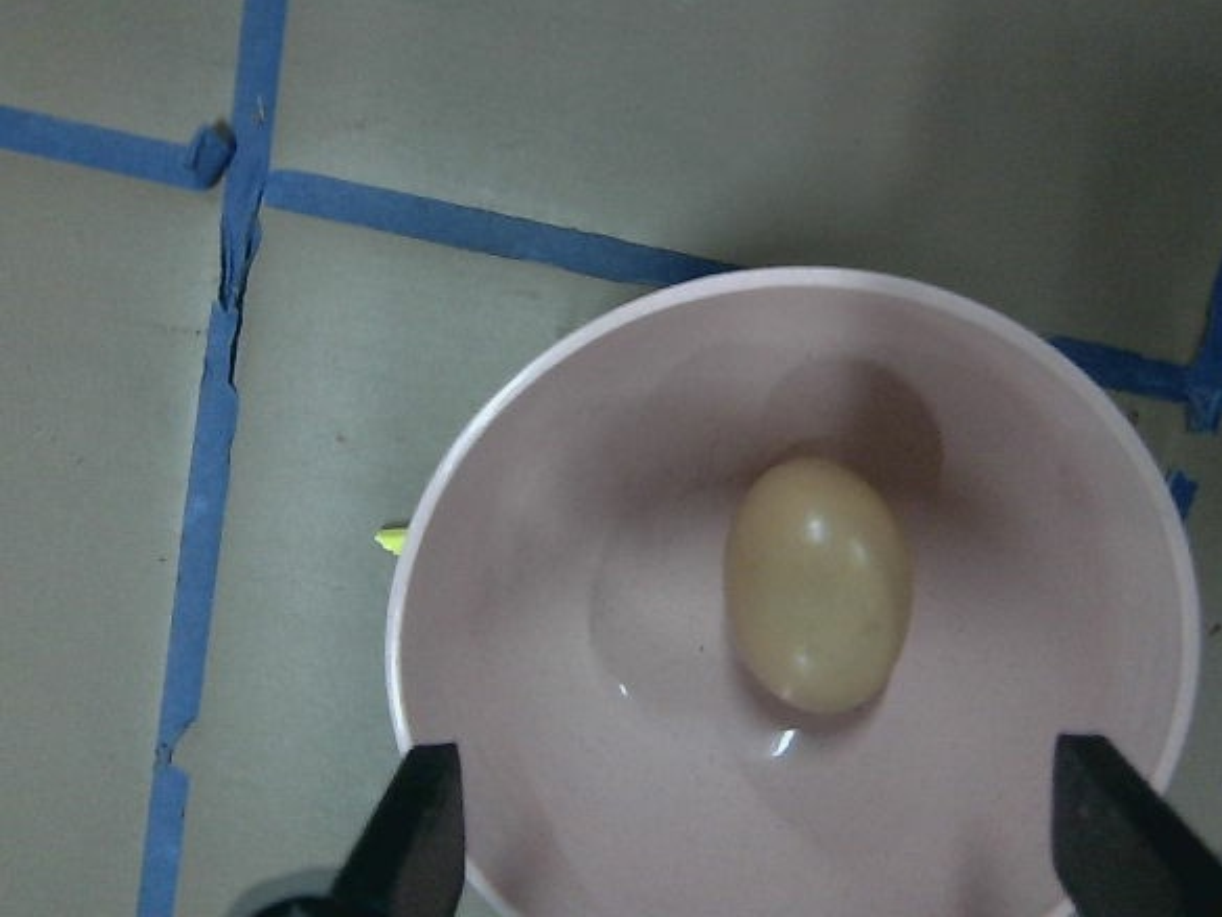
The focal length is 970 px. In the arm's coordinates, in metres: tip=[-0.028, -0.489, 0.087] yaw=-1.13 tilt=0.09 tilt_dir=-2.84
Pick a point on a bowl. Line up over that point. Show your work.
Bowl: at (639, 781)
Spot straight below the gripper: (733, 616)
Error right in the picture ≈ -0.022 m
Error up in the picture ≈ -0.045 m
Picture right, in the arm's axes = (cos(yaw), sin(yaw)) = (cos(-1.13), sin(-1.13)) = (0.427, -0.904)
Picture up, in the arm's axes = (-sin(yaw), cos(yaw)) = (0.904, 0.427)
Move = error right × picture right + error up × picture up = -0.022 × (0.427, -0.904) + (-0.045) × (0.904, 0.427) = (-0.050, 0.001) m
Target = tip + move = (-0.028, -0.489) + (-0.050, 0.001) = (-0.078, -0.488) m
Length of the move = √((-0.050)² + 0.001²) = 0.050 m
Lined up to begin with (within 0.02 m)? 0.050 ≥ 0.02, so no
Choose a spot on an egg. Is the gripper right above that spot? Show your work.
Egg: at (817, 549)
Spot straight below the gripper: (733, 616)
Error right in the picture ≈ 0.018 m
Error up in the picture ≈ 0.018 m
Picture right, in the arm's axes = (cos(yaw), sin(yaw)) = (cos(-1.13), sin(-1.13)) = (0.427, -0.904)
Picture up, in the arm's axes = (-sin(yaw), cos(yaw)) = (0.904, 0.427)
Move = error right × picture right + error up × picture up = 0.018 × (0.427, -0.904) + 0.018 × (0.904, 0.427) = (0.024, -0.009) m
Target = tip + move = (-0.028, -0.489) + (0.024, -0.009) = (-0.004, -0.498) m
Length of the move = √(0.024² + (-0.009)²) = 0.026 m
Lined up (within 0.02 m)? 0.026 ≥ 0.02, so no
